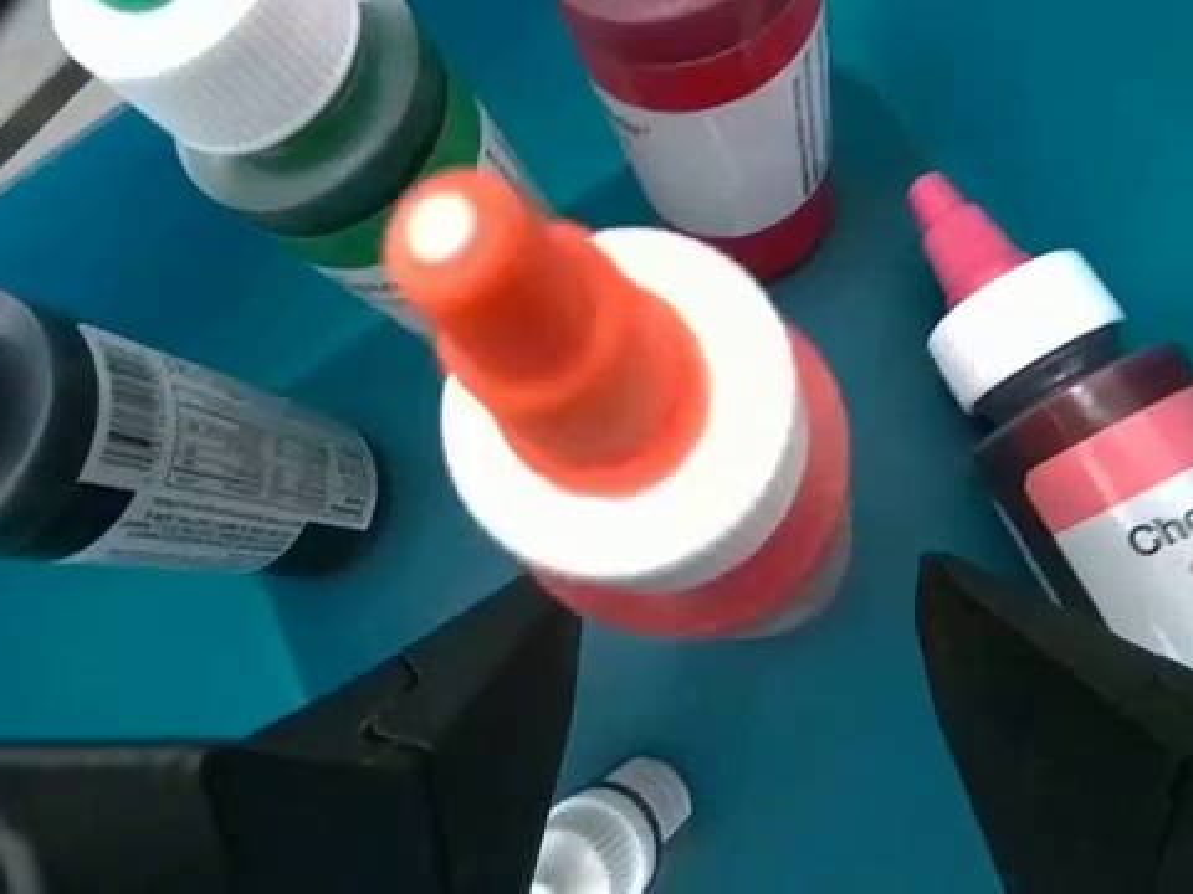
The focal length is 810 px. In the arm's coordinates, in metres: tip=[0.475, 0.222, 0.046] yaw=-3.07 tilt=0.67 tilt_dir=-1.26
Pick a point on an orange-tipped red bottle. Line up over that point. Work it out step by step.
Orange-tipped red bottle: at (625, 425)
Where the gripper would land: (756, 595)
Offset right in the image: about -0.003 m
Offset up in the image: about 0.003 m
Image right, in the arm's axes = (cos(yaw), sin(yaw)) = (cos(-3.07), sin(-3.07)) = (-0.997, -0.072)
Image up, in the arm's axes = (-sin(yaw), cos(yaw)) = (0.072, -0.997)
Move = offset right * image right + offset up * image up = -0.003 * (-0.997, -0.072) + 0.003 * (0.072, -0.997) = (0.003, -0.003) m
Target = tip + move = (0.475, 0.222) + (0.003, -0.003) = (0.478, 0.219) m
Length of the move = sqrt(0.003^2 + (-0.003)^2) = 0.004 m
Lined up already (within 0.02 m)? 0.004 < 0.02, so yes
